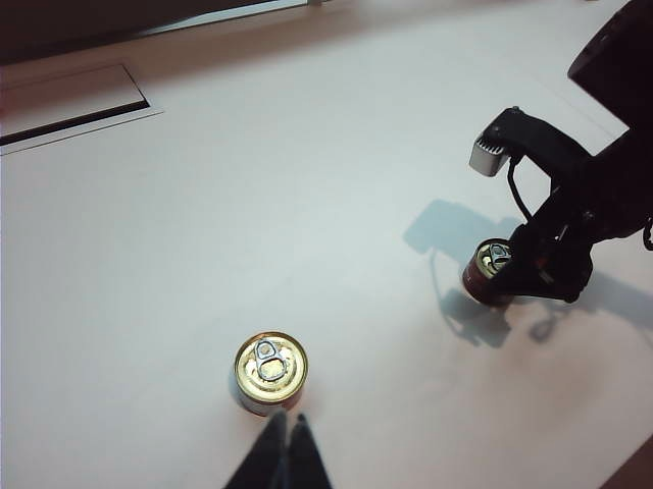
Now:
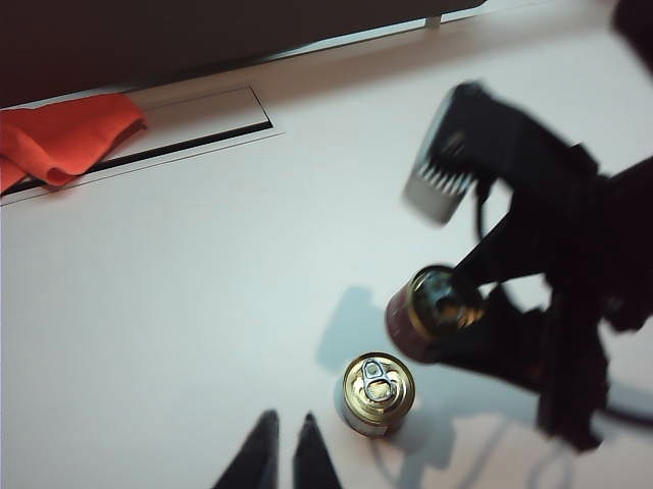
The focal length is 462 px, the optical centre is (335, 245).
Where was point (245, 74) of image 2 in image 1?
[117, 50]
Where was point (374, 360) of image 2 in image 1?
[267, 340]
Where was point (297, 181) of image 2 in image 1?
[181, 163]
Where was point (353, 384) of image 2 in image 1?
[245, 367]
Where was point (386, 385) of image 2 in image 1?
[279, 363]
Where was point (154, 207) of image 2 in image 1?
[15, 198]
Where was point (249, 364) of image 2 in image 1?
[136, 359]
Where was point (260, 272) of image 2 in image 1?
[144, 262]
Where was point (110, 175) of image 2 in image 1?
out of view
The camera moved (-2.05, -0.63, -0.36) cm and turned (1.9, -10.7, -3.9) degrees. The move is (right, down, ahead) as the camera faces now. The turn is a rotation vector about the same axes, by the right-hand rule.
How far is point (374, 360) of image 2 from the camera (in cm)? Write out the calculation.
In image 1: (267, 340)
Lens distortion: small
With the camera's turn undone = (267, 340) rotated by (-1.9, 10.7, 3.9) degrees = (347, 353)
Shift in x = 347 - 374 = -27 px
Pixels from centre = 347 - 335 = 12 px
Depth = (focal length × move right - pixels from centre × move ahead) / shift = (462 × (-2.05) - 12 × (-0.36)) / (-27) = (-947.1 - (-4.32)) / (-27) = -942.78 / (-27) = 34.9 cm
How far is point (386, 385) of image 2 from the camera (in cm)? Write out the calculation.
In image 1: (279, 363)
Lens distortion: small
With the camera's turn undone = (279, 363) rotated by (-1.9, 10.7, 3.9) degrees = (357, 377)
Shift in x = 357 - 386 = -29 px
Pixels from centre = 357 - 335 = 22 px
Depth = (focal length × move right - pixels from centre × move ahead) / shift = (462 × (-2.05) - 22 × (-0.36)) / (-29) = (-947.1 - (-7.92)) / (-29) = -939.18 / (-29) = 32.4 cm
